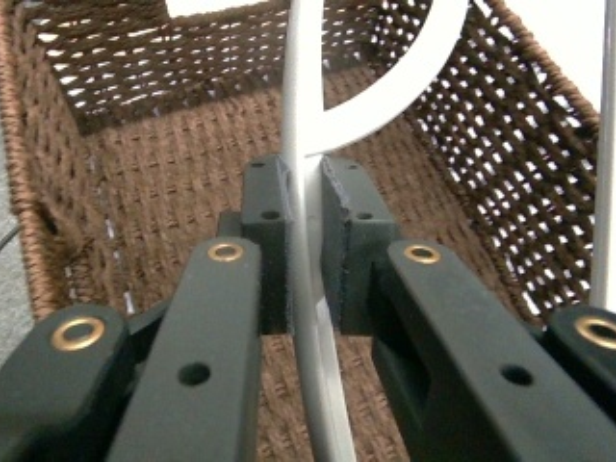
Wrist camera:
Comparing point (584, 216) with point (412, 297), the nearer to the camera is point (412, 297).
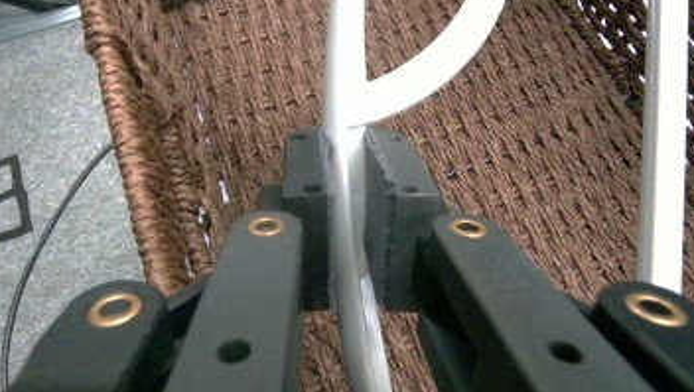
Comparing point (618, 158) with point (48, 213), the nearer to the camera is point (618, 158).
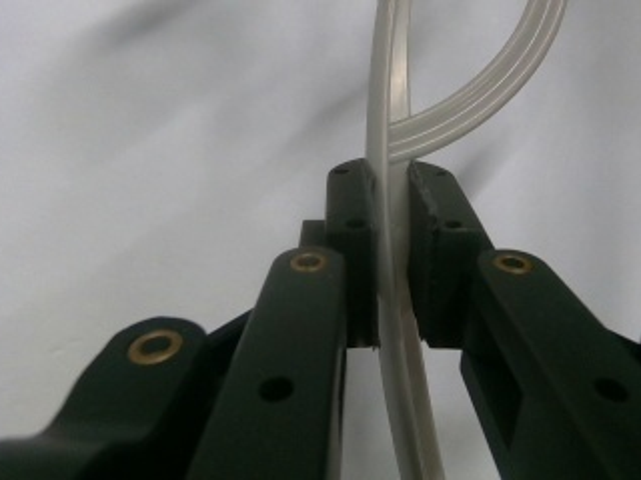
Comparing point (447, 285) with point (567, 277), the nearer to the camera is point (447, 285).
